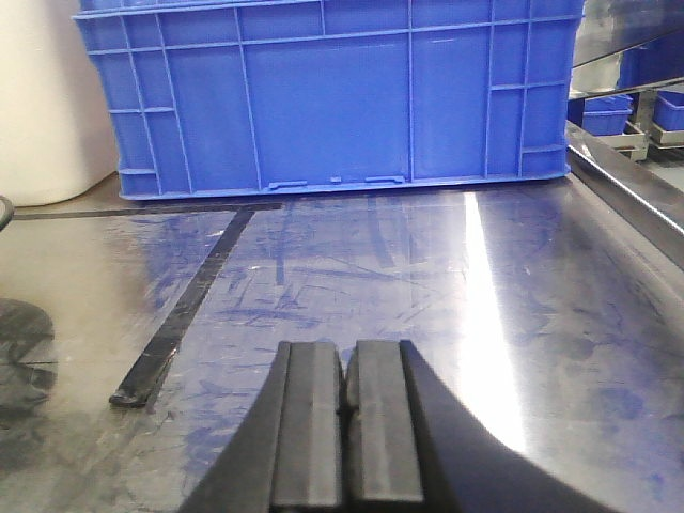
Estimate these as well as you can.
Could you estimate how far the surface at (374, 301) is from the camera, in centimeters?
32.6 cm.
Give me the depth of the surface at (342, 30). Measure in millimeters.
433 mm.
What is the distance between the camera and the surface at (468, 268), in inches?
14.0 in.
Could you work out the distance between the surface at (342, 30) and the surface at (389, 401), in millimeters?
395 mm.
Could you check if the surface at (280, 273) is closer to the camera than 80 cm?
Yes.
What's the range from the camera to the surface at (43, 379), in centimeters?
27.7 cm.
